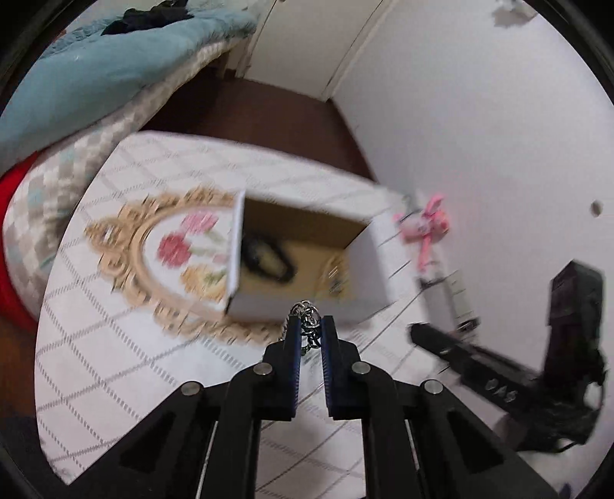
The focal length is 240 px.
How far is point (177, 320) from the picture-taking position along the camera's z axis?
205mm

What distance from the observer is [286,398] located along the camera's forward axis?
6.6 centimetres

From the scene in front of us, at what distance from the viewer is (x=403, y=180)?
1.050 meters

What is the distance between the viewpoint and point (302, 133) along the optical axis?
136.2 cm

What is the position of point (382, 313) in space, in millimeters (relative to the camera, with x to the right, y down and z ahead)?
(105, 76, 323)

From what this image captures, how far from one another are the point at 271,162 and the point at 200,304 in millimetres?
279

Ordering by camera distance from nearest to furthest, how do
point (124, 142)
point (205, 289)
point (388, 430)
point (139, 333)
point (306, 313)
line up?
point (388, 430) → point (306, 313) → point (139, 333) → point (205, 289) → point (124, 142)

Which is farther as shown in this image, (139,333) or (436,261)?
(436,261)

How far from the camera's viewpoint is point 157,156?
288 mm

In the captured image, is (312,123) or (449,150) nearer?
(449,150)

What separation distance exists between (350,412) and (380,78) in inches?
70.67

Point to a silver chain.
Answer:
[307, 313]

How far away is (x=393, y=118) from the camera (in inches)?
43.76

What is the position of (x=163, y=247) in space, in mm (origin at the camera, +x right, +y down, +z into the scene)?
(-169, -16, 234)

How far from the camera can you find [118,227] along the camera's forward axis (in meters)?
0.215

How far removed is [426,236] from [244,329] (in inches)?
31.84

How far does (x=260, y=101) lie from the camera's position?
4.609ft

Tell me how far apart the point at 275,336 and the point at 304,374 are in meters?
0.053
